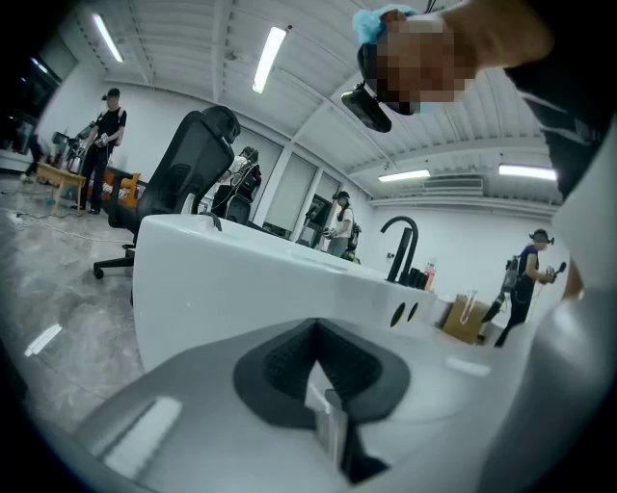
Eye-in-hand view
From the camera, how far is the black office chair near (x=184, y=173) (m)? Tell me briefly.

About 0.57 m from the camera.

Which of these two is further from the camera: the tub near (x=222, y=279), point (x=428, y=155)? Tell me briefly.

It's point (x=428, y=155).

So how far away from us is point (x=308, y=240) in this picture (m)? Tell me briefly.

Roughly 3.93 m from the viewpoint.

